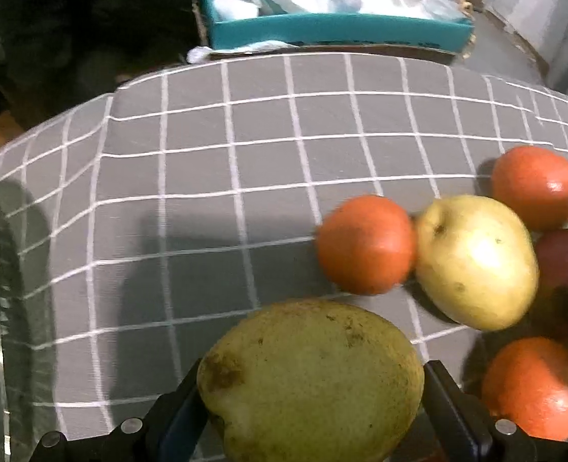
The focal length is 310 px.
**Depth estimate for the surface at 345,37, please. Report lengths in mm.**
Close to 315 millimetres.

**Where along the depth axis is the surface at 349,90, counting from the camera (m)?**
Roughly 0.192 metres.

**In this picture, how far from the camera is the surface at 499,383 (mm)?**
107 millimetres, roughly.

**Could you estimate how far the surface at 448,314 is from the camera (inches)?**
Estimated at 5.1 inches.

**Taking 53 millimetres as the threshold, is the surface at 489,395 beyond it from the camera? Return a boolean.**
true

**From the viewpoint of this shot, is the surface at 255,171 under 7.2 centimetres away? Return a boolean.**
false

